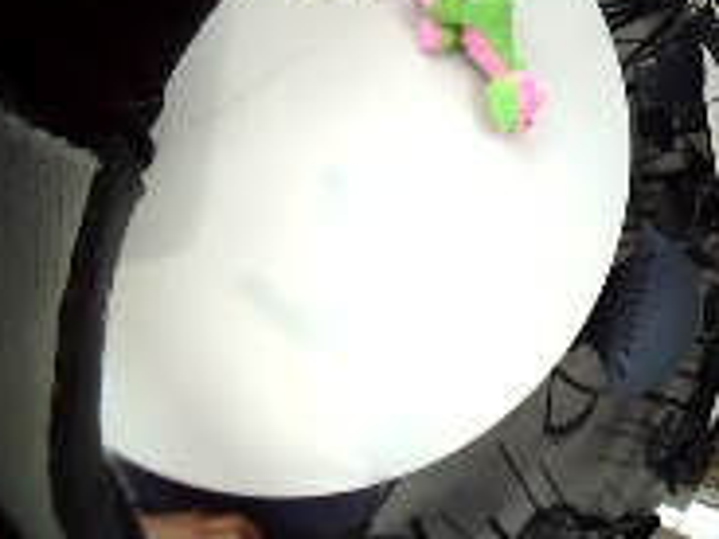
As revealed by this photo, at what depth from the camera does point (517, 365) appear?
31.7cm

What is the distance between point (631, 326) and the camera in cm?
67.8

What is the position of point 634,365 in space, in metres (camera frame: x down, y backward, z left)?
(0.338, -0.656, -0.846)

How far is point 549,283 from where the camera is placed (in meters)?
0.31

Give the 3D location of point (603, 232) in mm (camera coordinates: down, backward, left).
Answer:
(-49, -339, -358)

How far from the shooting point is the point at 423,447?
0.29m

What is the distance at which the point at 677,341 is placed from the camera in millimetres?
641

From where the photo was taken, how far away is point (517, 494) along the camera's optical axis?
1605 mm

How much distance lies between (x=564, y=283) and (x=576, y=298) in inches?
1.66

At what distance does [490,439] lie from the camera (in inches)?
64.07

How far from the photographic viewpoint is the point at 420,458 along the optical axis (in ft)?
0.96

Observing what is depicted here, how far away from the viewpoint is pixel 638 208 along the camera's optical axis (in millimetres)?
1365

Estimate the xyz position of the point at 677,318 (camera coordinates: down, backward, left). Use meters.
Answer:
(0.213, -0.646, -1.089)
